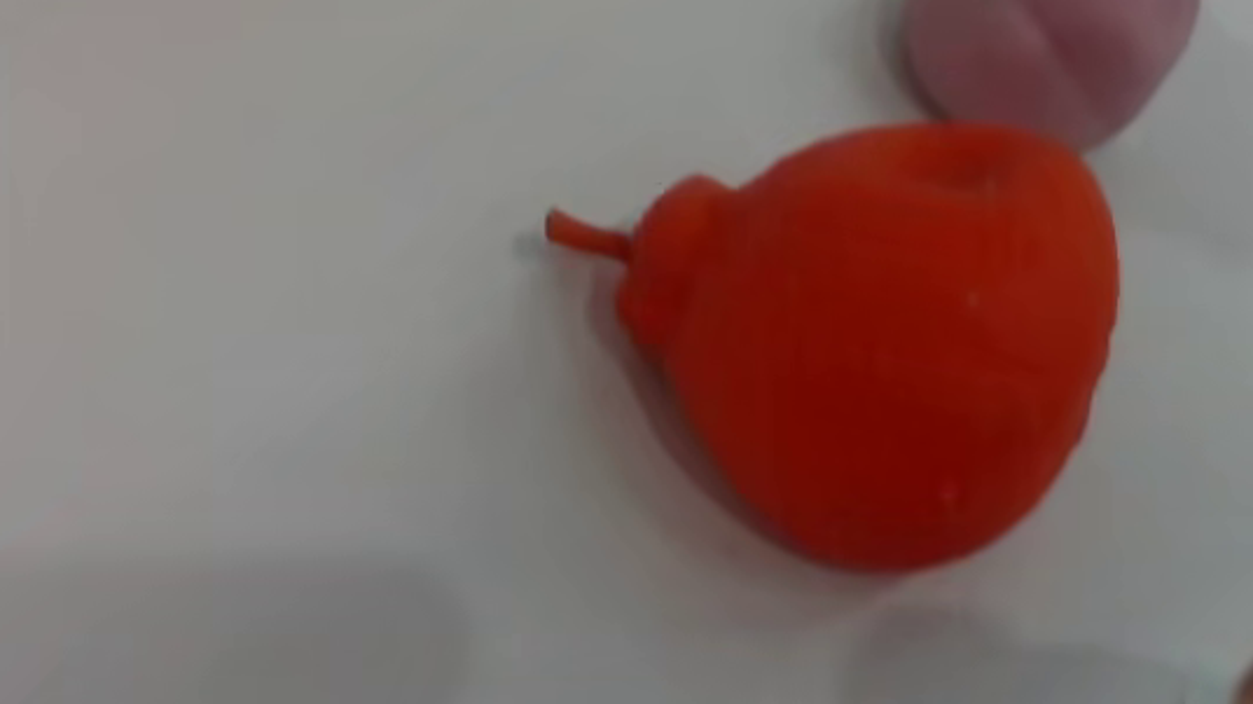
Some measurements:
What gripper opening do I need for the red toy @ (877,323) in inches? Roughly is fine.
around 3 inches

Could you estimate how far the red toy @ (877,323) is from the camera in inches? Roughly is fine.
around 9 inches

